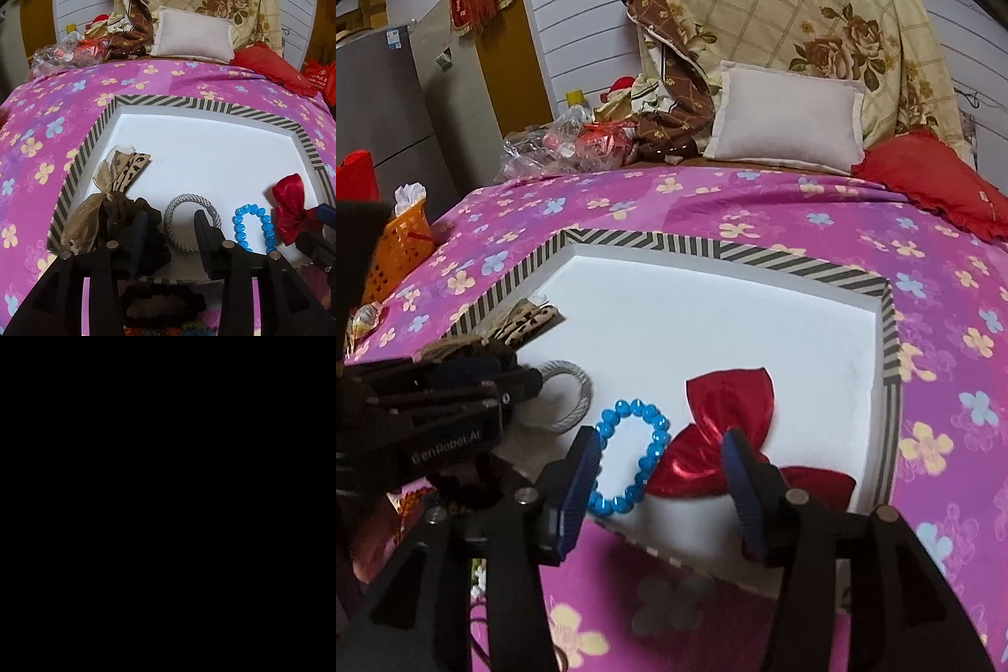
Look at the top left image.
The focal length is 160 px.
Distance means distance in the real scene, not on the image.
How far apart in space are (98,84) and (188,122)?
279mm

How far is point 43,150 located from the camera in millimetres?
201

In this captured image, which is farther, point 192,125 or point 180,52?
point 180,52

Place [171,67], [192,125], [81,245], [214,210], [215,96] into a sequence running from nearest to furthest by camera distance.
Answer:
[81,245] < [214,210] < [192,125] < [215,96] < [171,67]

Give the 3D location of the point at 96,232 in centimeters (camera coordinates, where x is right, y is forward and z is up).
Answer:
(-4.9, 9.4, -4.3)

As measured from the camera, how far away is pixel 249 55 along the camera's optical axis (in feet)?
1.680

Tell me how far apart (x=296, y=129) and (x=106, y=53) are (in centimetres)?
79.2

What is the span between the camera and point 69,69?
481 mm

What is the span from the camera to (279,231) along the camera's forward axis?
0.408 feet

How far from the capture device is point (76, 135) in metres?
0.219

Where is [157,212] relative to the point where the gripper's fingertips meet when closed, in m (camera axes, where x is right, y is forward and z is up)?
(-0.012, 0.009, 0.000)

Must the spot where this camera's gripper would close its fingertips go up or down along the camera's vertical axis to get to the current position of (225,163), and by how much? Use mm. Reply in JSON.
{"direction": "up", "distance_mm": 46}

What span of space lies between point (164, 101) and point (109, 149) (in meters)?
0.106

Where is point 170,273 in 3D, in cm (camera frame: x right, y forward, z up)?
(0.1, 11.7, -9.2)

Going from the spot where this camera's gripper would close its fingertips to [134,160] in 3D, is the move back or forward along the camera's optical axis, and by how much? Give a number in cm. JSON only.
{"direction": "forward", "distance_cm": 3.7}

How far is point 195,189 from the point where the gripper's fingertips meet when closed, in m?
0.049

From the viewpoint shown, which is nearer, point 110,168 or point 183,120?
point 110,168

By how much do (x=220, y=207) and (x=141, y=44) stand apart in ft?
2.489

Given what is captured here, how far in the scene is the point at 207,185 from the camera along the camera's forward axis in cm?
17.0

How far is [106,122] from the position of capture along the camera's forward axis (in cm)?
19.9

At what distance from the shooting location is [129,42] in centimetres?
53.7

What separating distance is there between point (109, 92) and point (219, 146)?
262 mm

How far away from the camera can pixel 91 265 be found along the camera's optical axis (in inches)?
2.37

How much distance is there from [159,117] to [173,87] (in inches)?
4.19

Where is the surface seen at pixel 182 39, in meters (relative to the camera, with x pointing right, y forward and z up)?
(0.063, 0.556, 0.599)

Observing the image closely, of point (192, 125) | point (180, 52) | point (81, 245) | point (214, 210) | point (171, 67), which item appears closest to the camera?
point (81, 245)
